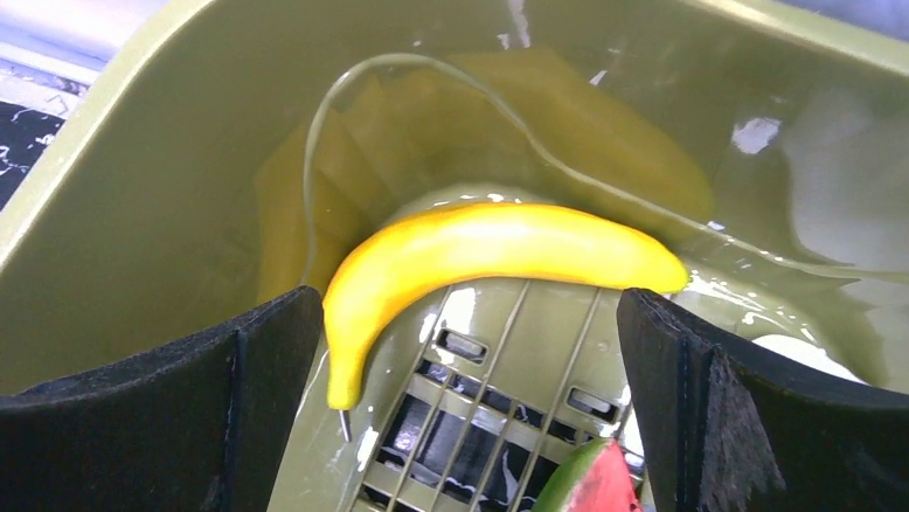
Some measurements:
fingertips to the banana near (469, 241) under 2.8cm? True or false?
False
